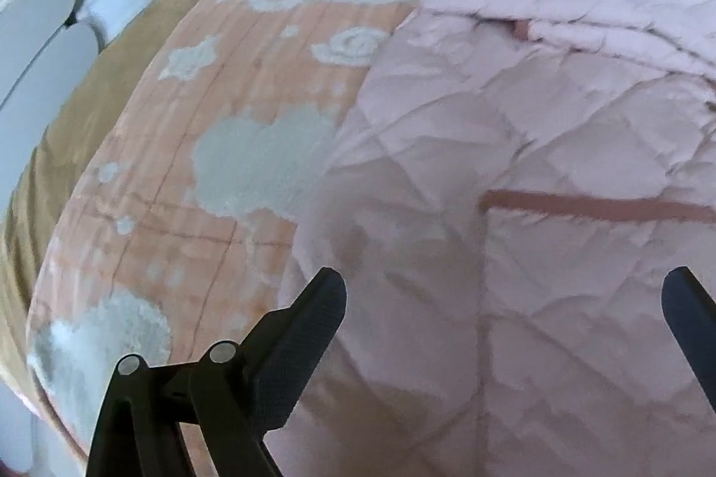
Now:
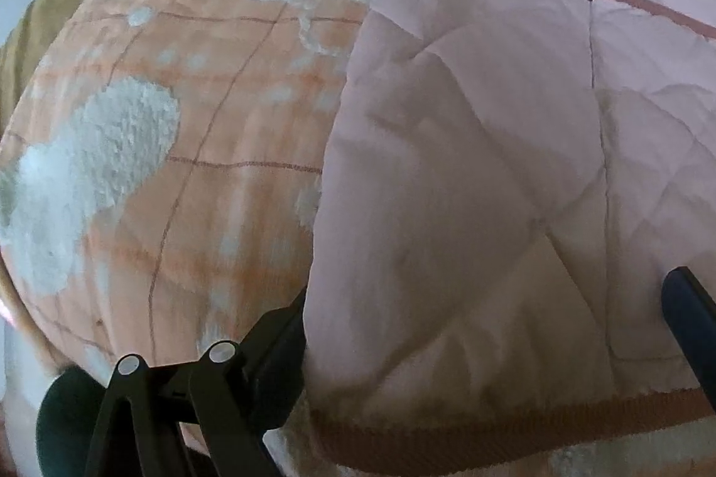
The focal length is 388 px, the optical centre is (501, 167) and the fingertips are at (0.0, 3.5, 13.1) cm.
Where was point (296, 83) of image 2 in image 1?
[247, 312]
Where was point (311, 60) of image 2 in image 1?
[257, 289]
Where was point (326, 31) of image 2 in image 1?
[266, 257]
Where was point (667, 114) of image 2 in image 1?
[543, 336]
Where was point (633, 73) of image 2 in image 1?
[515, 294]
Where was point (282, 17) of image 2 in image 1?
[234, 238]
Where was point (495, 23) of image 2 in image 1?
[382, 272]
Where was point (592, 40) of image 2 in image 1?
[480, 260]
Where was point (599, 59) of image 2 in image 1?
[483, 282]
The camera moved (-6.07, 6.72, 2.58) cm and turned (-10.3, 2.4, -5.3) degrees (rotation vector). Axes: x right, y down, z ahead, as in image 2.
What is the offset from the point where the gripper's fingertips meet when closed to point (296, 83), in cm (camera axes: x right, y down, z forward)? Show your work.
Match in image 1: (247, 312)
Lens distortion: too large to triangulate
Depth by eye ≈ 14.3 cm
Right of the camera ≈ -8.6 cm
Down from the camera ≈ -3.5 cm
Offset = (right, down, depth) - fingertips = (-8.6, -3.5, 14.3) - (0.0, 3.5, 13.1) = (-8.6, -7.0, 1.2) cm
Would closing now pinch that exact spot? no
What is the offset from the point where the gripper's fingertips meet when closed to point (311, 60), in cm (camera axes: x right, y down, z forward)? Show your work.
Match in image 1: (257, 289)
Lens distortion: too large to triangulate
Depth by eye ≈ 15.0 cm
Right of the camera ≈ -8.3 cm
Down from the camera ≈ -4.6 cm
Offset = (right, down, depth) - fingertips = (-8.3, -4.6, 15.0) - (0.0, 3.5, 13.1) = (-8.3, -8.1, 1.9) cm
Would closing now pinch that exact spot? no
